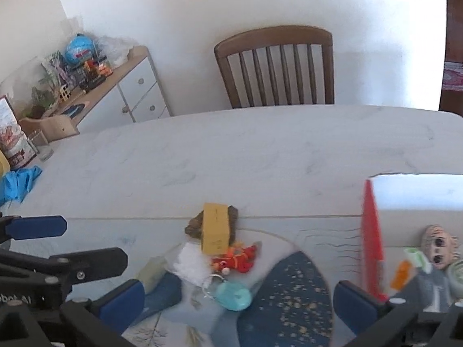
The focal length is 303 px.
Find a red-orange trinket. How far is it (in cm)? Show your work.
Pixel: (237, 258)
Edge pixels: (211, 263), (255, 256)
Size in the image = √((255 - 211)² + (263 - 256)²) = 45 px
True size ≈ 5.3 cm
Depth = focal length × true size / size in the image = 303 × 5.3 / 45 = 35.7 cm
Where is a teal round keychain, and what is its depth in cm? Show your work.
Pixel: (232, 296)
Edge pixels: (220, 304), (235, 281)
Size in the image = √((235 - 220)² + (304 - 281)²) = 27 px
True size ≈ 3.0 cm
Depth = focal length × true size / size in the image = 303 × 3.0 / 27 = 33.7 cm
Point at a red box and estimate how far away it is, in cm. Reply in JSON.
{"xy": [371, 236], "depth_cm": 24.4}
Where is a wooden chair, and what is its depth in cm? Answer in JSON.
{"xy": [275, 66], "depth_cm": 110.7}
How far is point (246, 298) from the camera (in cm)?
31.1
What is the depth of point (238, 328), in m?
0.308
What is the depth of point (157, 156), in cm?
56.9
